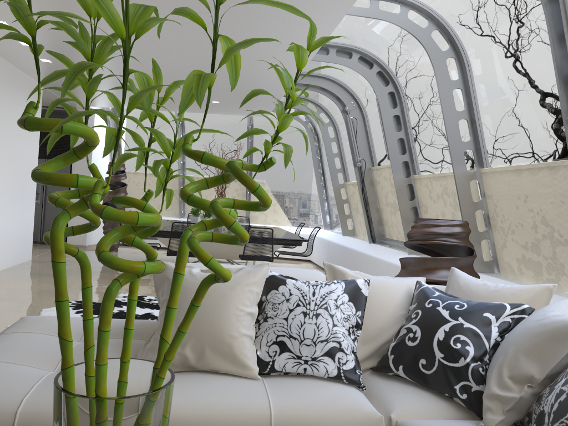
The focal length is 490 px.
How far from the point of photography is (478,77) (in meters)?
4.53

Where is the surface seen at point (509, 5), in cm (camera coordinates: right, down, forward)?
(175, -161, 382)

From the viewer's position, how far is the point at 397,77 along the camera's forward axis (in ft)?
19.9

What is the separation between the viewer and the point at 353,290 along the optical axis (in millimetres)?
2438

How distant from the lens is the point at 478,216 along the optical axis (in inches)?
194

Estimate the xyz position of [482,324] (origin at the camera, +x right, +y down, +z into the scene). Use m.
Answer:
(0.87, 0.49, 2.16)

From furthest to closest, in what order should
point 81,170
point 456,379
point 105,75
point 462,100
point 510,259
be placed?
point 81,170
point 105,75
point 462,100
point 510,259
point 456,379

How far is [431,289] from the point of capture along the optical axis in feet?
8.11

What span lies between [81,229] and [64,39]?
5.34m

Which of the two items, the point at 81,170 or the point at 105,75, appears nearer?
the point at 105,75

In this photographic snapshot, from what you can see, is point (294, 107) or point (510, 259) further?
point (294, 107)

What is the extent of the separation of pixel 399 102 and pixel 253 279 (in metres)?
4.50

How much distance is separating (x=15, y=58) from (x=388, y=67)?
487 centimetres

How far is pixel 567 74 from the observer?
10.4ft

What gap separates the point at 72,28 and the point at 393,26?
4.93 m

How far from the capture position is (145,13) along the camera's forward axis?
71cm

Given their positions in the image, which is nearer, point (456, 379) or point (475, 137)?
point (456, 379)

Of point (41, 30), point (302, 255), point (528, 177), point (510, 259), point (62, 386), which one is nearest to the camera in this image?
point (62, 386)

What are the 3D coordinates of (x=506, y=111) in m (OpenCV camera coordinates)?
(1.92, -0.88, 4.23)

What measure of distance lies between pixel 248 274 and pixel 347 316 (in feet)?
1.68

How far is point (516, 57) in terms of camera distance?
156 inches

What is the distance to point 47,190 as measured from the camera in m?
10.3

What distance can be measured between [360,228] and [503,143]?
4.70 metres
